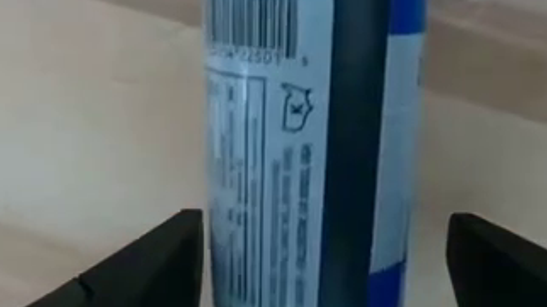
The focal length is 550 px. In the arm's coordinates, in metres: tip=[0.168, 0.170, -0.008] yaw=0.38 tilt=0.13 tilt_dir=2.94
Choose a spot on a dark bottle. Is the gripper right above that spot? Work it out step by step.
Dark bottle: at (311, 122)
Spot straight below the gripper: (329, 234)
Gap right in the picture ≈ -0.003 m
Gap up in the picture ≈ 0.028 m
Picture right, in the arm's axes = (cos(yaw), sin(yaw)) = (cos(0.38), sin(0.38)) = (0.929, 0.371)
Picture up, in the arm's axes = (-sin(yaw), cos(yaw)) = (-0.371, 0.929)
Move = gap right × picture right + gap up × picture up = -0.003 × (0.929, 0.371) + 0.028 × (-0.371, 0.929) = (-0.013, 0.025) m
Target = tip + move = (0.168, 0.170) + (-0.013, 0.025) = (0.155, 0.195) m
Distance to move = √((-0.013)² + 0.025²) = 0.028 m
Lined up (within 0.02 m)? 0.028 ≥ 0.02, so no
